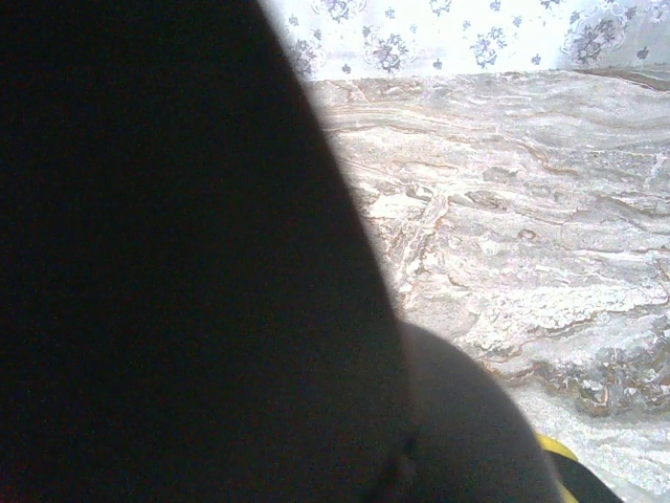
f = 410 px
Is the surface at (465, 50) less than 9.9 in out from the lens? Return a boolean.
False
Which is farther away in this picture, the surface at (516, 129) or the surface at (646, 184)?
The surface at (516, 129)
Could you check which is nearer to the camera, the surface at (380, 150) or the surface at (464, 230)?
The surface at (464, 230)
the depth at the surface at (601, 147)? Answer in inches.
~16.0 in
Estimate the distance between the camera and the surface at (625, 400). Answer in inches.
~10.3 in
